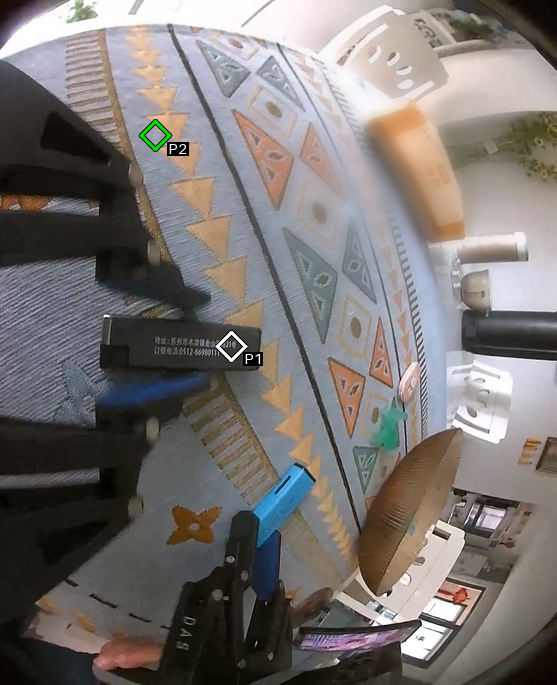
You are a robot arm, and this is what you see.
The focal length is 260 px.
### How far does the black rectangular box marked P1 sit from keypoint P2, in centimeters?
~12.8 centimetres

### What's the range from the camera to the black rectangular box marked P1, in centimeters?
~12.8 centimetres

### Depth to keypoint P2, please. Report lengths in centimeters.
~10.3 centimetres

